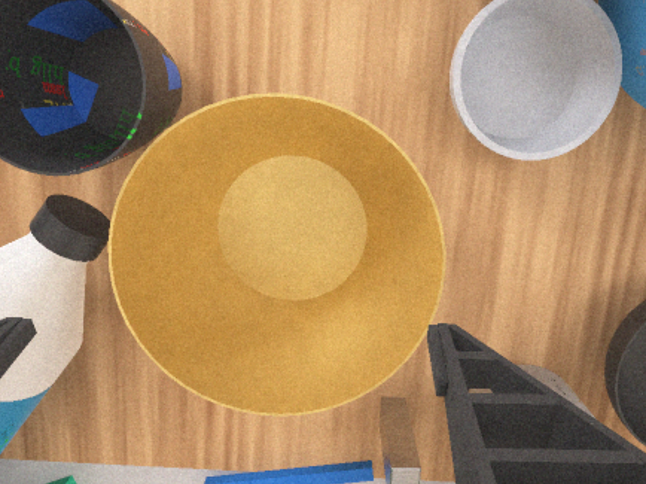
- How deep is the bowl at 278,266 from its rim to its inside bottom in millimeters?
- Approx. 60 mm.
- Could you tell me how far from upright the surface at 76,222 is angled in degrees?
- Approx. 1°.
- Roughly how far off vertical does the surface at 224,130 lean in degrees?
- Approx. 24°.
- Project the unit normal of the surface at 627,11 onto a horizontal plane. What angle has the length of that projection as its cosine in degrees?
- Approx. 3°.
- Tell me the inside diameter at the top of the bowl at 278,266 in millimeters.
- Approx. 127 mm.
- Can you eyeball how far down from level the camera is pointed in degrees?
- Approx. 75°.
